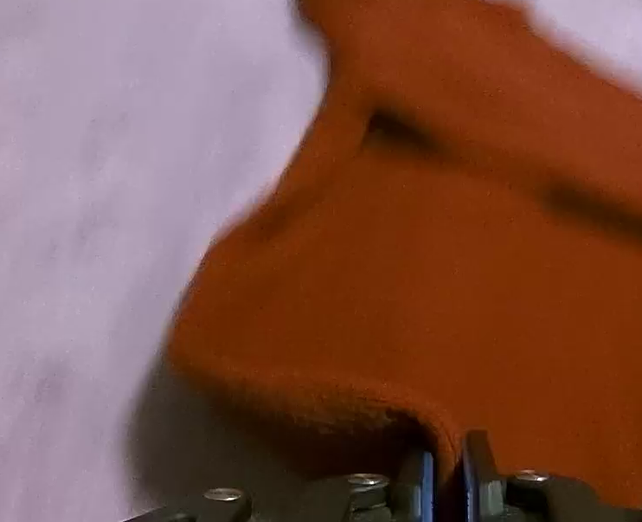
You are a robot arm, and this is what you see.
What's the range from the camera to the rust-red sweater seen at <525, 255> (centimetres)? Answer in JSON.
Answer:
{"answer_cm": 28.9}
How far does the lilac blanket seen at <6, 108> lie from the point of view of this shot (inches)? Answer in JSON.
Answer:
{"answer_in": 9.6}
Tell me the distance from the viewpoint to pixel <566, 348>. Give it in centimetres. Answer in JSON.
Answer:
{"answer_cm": 26.5}
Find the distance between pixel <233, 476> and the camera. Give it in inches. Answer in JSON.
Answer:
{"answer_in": 7.8}
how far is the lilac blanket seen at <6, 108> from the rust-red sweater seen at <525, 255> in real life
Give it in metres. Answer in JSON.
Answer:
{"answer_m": 0.241}
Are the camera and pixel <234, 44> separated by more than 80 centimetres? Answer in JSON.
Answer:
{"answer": false}
